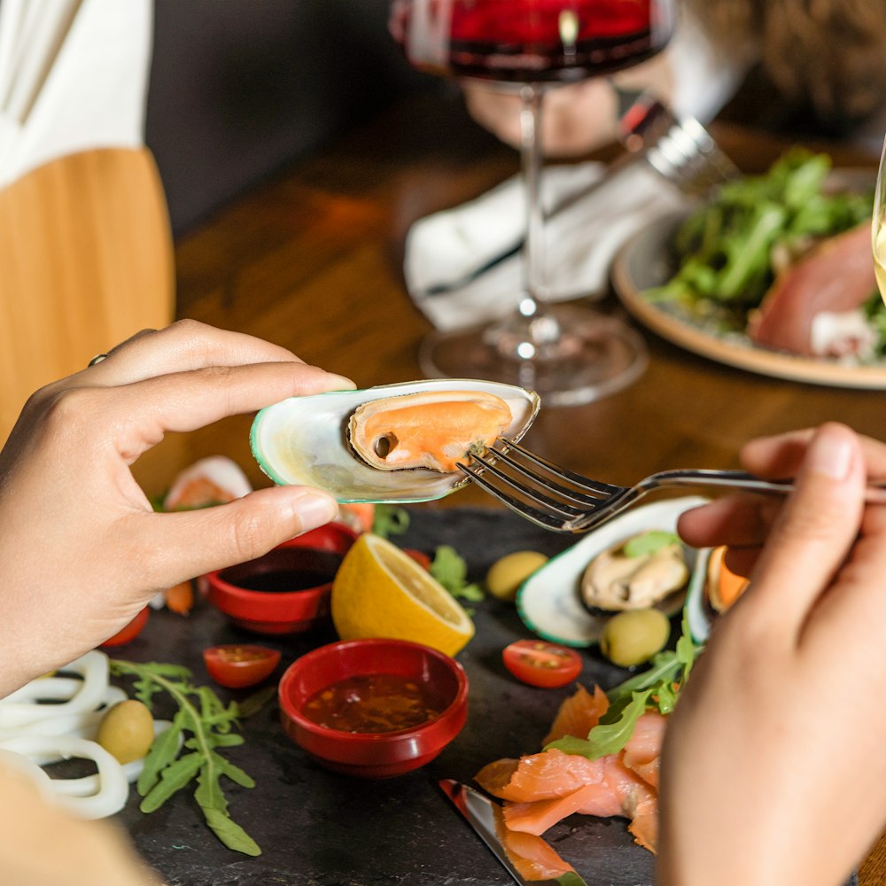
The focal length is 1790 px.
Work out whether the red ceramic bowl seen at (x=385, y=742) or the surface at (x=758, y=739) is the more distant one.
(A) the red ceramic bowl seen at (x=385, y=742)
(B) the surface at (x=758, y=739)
A
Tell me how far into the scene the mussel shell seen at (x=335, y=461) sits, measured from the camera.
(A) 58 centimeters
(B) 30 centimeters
A
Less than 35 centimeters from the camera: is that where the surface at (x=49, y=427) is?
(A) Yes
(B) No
B
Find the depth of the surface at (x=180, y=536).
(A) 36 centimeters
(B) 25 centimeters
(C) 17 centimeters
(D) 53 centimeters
D
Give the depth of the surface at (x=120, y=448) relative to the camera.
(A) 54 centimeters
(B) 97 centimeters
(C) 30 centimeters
A
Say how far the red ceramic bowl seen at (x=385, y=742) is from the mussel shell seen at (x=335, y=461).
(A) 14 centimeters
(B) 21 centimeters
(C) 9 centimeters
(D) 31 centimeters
C
